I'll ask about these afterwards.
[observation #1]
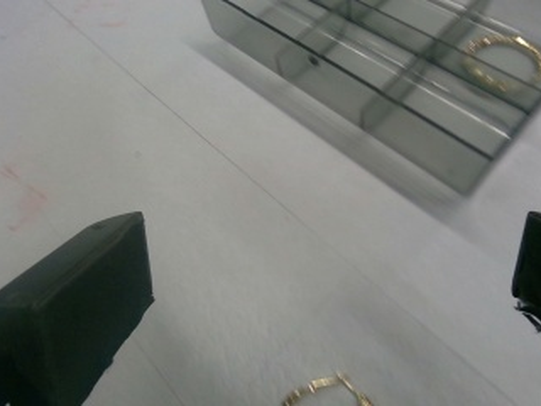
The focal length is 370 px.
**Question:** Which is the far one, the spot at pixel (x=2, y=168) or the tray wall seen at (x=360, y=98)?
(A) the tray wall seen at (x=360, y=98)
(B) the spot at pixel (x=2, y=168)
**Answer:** B

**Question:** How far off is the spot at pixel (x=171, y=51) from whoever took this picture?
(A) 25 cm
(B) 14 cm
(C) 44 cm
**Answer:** A

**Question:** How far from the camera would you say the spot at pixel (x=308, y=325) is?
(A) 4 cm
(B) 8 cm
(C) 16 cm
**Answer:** C

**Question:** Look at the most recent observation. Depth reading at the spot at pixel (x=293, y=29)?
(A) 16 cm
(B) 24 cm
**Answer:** B

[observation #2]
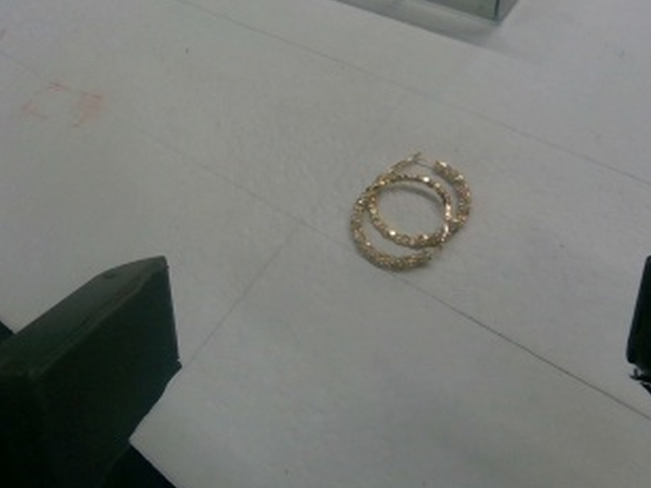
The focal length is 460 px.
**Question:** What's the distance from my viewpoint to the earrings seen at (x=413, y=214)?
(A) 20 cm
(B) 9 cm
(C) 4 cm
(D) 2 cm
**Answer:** A

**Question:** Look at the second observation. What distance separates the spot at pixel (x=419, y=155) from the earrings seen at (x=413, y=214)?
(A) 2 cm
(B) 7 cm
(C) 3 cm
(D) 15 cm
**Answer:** C

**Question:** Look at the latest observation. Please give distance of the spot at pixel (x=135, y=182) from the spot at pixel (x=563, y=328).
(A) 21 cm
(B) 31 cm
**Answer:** A

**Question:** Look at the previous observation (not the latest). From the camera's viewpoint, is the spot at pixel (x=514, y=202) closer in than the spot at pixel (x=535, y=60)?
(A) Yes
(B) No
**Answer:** A

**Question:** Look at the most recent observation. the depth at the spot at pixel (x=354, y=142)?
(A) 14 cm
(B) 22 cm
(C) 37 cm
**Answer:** B

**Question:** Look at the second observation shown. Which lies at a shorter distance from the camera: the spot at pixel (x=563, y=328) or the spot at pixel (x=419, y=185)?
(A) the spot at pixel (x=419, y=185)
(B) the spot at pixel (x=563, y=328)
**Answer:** B

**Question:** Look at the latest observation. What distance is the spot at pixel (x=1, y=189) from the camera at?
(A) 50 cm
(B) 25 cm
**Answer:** B

